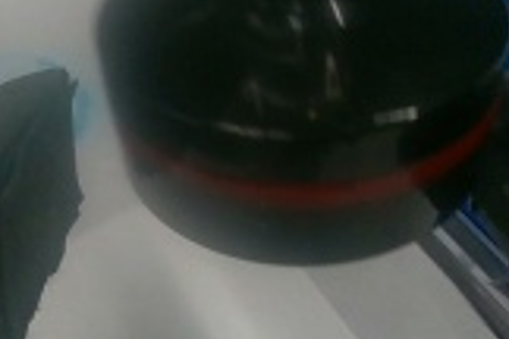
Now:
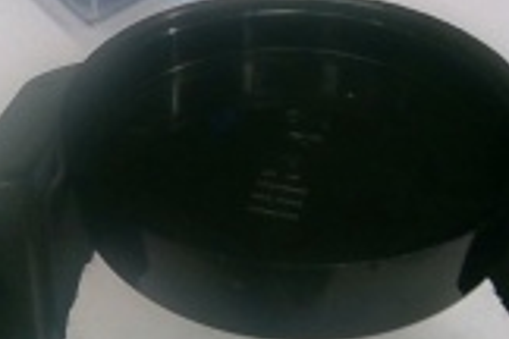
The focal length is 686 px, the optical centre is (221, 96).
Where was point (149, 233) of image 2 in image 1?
on the gripper
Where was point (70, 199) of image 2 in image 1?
on the gripper
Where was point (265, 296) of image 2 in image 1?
on the gripper
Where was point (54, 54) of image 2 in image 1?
out of view
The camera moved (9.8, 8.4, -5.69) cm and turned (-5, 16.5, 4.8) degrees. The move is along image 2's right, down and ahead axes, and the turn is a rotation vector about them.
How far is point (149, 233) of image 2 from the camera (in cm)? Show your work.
Match in image 1: it moves with the camera, so can't triangulate
Depth by eye ~ 7.3 cm
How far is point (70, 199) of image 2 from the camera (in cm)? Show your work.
Match in image 1: it moves with the camera, so can't triangulate
Depth by eye ~ 8.1 cm
